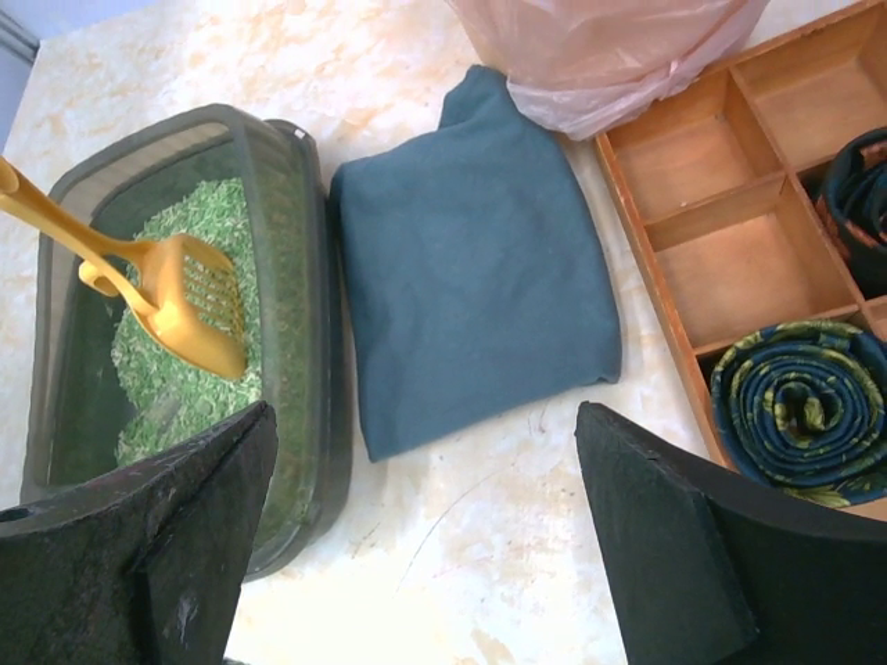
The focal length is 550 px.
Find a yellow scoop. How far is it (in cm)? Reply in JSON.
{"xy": [183, 301], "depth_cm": 36.2}
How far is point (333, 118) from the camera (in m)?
0.511
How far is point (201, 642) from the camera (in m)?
0.100
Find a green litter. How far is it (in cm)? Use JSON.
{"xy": [180, 401], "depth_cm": 47.1}
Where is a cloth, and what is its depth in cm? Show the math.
Position in the image: (485, 315)
Edges: (414, 138), (505, 411)
Size in pixels = sqrt((505 - 414)^2 + (411 - 138)^2) = 288 px
Physical size ≈ 20.5 cm
Distance = focal length * physical size / size in pixels = 550 * 20.5 / 288 = 39.1 cm
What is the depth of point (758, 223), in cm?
33.8
